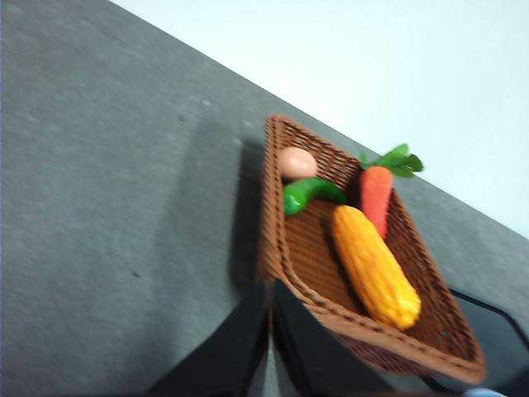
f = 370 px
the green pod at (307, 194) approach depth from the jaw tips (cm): 26.5
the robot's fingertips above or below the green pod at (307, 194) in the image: below
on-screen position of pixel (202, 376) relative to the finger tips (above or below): below
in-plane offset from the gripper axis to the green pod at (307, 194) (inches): right 1.5, down 2.5
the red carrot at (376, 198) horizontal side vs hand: right
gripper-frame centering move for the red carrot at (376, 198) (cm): right 12.2, down 8.1
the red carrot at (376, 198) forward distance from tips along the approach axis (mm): 305
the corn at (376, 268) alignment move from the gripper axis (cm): right 9.2, down 10.3
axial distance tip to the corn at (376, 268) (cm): 18.4
